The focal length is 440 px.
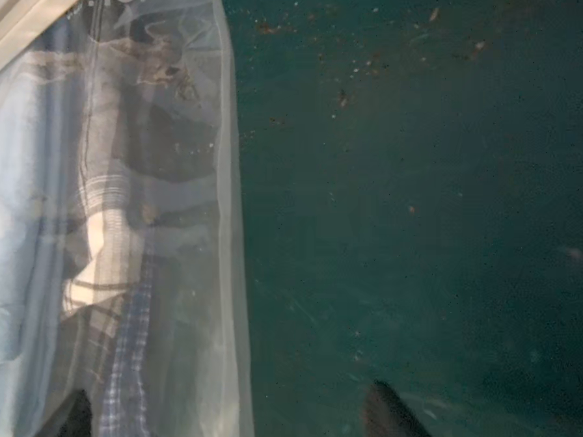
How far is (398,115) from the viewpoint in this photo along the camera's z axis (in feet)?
0.473

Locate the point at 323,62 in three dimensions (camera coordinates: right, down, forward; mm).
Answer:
(11, -54, 163)

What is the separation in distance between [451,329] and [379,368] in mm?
23

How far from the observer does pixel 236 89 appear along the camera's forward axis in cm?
18.4

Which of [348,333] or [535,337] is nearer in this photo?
[535,337]

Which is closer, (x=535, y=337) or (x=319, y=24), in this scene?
(x=535, y=337)

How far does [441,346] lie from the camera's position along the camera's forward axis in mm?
129

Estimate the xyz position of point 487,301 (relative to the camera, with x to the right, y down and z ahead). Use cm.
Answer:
(4.8, 1.9, 12.5)

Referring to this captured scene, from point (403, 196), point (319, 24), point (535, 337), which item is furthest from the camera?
point (319, 24)

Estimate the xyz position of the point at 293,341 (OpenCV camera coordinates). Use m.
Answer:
(-0.001, 0.038, 0.153)

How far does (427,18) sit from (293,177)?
0.064 meters

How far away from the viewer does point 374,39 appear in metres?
0.152

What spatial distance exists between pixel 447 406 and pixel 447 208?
0.048 metres

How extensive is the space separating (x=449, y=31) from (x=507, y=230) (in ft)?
0.189

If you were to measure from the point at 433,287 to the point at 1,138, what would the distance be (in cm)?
18.6

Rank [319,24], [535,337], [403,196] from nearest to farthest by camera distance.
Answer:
[535,337] < [403,196] < [319,24]

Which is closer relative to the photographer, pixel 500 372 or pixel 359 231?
pixel 500 372

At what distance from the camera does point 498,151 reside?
0.419 ft

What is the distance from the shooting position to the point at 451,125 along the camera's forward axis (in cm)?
13.5

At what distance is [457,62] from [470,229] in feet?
0.150

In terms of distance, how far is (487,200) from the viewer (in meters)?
0.128

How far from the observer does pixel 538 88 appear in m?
0.125

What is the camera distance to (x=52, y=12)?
0.513ft
